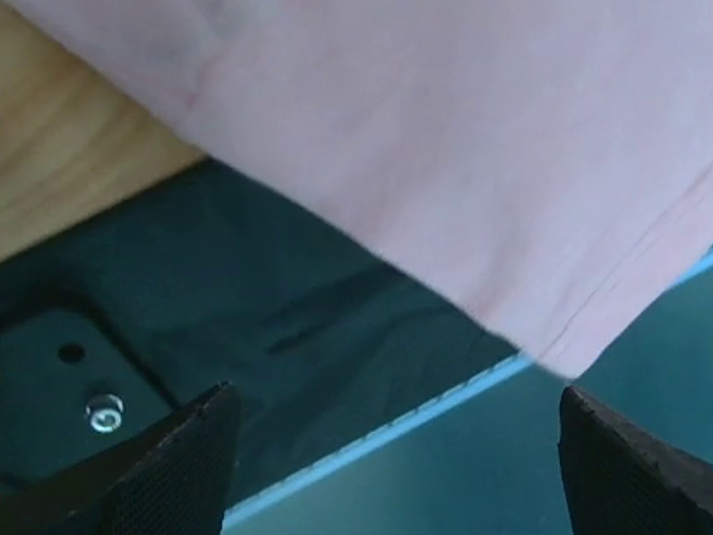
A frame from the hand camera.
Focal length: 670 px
Please report the distance between the lens and point <35, 496>.

9 cm

Figure out whether point <26, 300> or point <30, 92> is nearer the camera.

point <30, 92>

Range to point <551, 95>?

19 cm

Point <30, 92> to point <407, 172>, how far?

9 cm

